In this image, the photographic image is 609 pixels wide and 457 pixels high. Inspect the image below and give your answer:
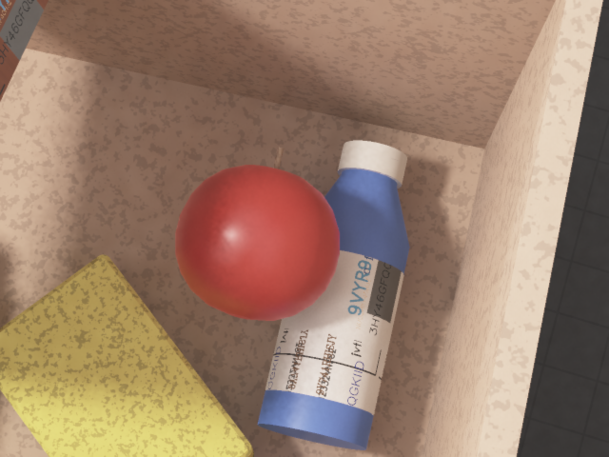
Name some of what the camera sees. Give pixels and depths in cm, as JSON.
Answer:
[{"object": "bottle", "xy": [347, 314], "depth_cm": 60.1}]

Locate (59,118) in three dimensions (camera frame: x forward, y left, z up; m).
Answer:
(0.671, 0.117, 0.053)

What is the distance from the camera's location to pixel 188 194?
2.175 feet

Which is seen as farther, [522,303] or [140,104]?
[140,104]

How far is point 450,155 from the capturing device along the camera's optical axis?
2.193 ft

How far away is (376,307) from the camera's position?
60.7 cm

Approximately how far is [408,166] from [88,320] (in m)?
0.170

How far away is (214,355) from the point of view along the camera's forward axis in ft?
2.119

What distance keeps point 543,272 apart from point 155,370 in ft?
0.739

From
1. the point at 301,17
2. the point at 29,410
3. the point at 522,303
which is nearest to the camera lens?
the point at 522,303

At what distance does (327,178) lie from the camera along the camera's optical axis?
2.183 ft

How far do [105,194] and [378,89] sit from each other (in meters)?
0.141

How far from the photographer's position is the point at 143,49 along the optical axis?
640 mm

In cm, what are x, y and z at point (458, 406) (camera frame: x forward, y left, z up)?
(51.6, -5.7, -6.5)

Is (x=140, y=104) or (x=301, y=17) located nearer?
(x=301, y=17)

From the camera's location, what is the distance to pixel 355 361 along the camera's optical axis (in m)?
0.599

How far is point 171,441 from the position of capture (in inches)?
23.58

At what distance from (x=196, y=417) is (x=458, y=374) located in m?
0.123
